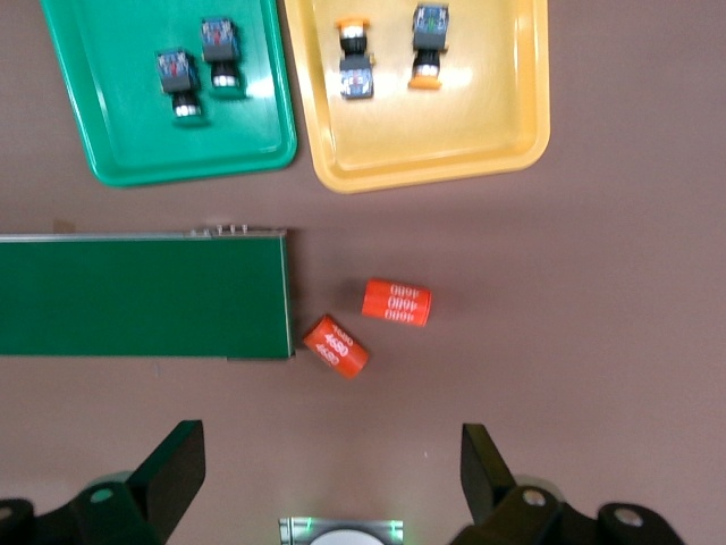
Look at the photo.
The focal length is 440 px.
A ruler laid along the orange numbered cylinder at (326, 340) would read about 3.3 in.
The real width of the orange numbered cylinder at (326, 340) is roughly 1.8 in.
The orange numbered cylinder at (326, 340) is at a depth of 22.2 in.
